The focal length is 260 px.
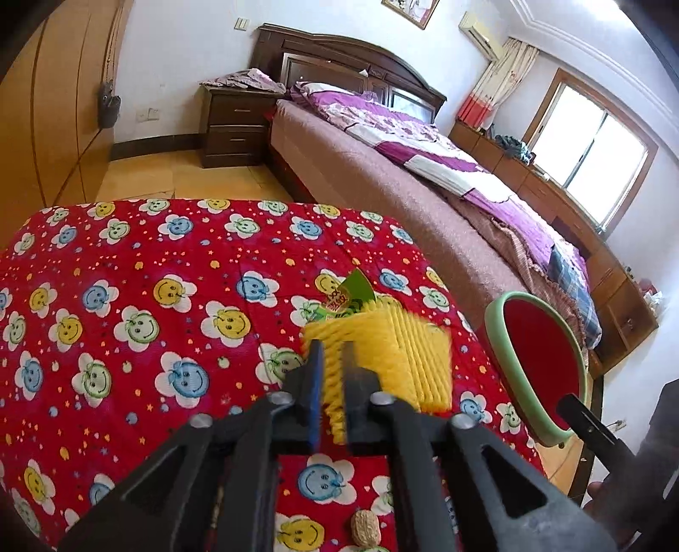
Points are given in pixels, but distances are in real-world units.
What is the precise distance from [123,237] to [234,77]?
5.164 feet

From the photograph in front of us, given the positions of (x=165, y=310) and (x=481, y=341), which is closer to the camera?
(x=165, y=310)

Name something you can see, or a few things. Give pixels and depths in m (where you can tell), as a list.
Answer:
- nightstand (234, 128): 1.266 m
- green wrapper (344, 297): 0.229 m
- peanut (366, 527)
- red bin (497, 340): 0.251 m
- bed (425, 178): 0.983 m
- table (127, 297): 0.162 m

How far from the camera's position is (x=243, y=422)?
0.226 ft

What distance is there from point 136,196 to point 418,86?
257.2 cm

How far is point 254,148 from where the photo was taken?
56.84 inches

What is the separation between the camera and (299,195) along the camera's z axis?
51.32 inches

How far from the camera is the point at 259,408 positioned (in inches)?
2.87

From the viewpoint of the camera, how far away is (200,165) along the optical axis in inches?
53.82

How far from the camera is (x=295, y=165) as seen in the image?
4.092ft

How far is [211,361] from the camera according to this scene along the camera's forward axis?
0.162 m

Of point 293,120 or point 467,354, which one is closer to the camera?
point 467,354

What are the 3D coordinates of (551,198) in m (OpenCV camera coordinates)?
(2.316, -0.879, 1.992)

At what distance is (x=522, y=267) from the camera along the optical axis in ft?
2.137

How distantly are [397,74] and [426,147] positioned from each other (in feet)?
3.638

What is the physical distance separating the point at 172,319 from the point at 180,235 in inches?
3.88

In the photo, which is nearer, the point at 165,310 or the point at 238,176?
the point at 165,310

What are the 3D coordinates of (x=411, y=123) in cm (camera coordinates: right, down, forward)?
(59.0, -123.4, 172.7)
